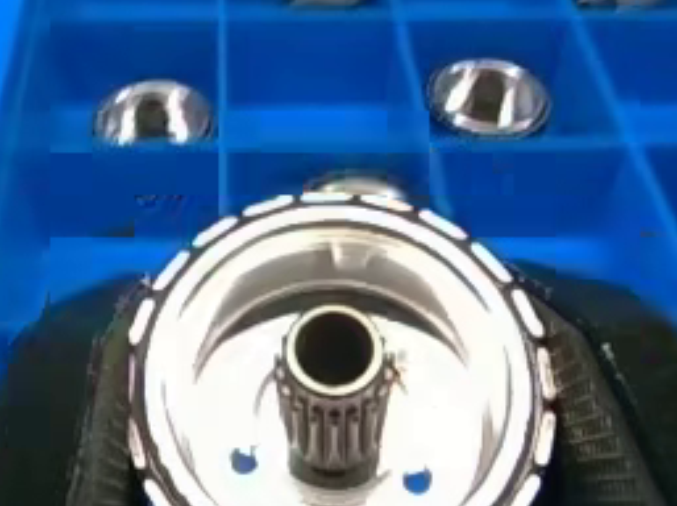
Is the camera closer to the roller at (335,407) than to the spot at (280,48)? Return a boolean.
true
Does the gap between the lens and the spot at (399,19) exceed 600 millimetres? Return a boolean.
false
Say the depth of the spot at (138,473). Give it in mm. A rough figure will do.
82 millimetres
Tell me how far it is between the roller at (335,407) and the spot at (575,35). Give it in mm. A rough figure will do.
243 millimetres
